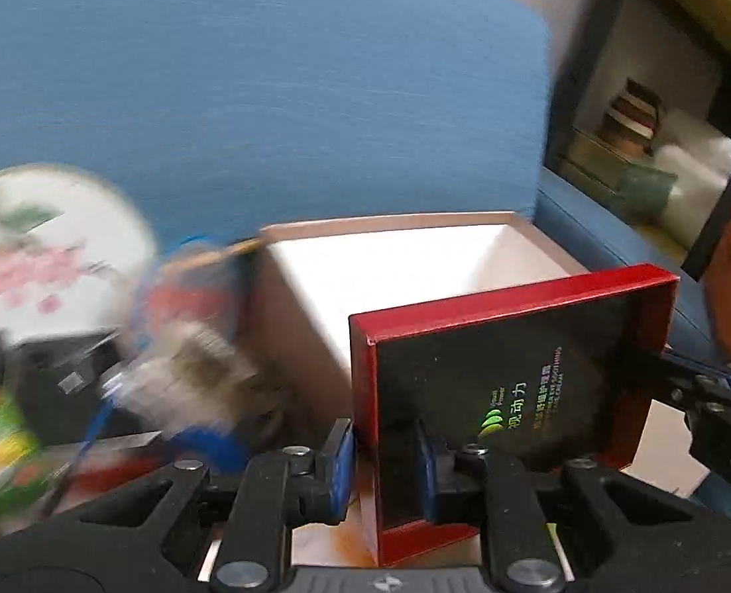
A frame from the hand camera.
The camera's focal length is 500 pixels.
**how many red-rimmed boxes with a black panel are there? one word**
One

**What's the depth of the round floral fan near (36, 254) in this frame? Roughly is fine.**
285 mm

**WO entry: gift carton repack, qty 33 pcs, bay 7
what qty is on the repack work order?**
The quantity is 33 pcs.

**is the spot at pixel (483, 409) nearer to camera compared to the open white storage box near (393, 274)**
yes

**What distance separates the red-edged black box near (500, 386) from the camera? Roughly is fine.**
152 mm

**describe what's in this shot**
A black gripper is at a red-rimmed box with a black printed panel, in front of an open white-lined box and blue upholstery, with blurry clutter on the left.

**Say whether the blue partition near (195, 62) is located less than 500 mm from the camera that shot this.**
yes

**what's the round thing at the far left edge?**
It's a pale round item with a pink flower and green leaf design, possibly a fan.

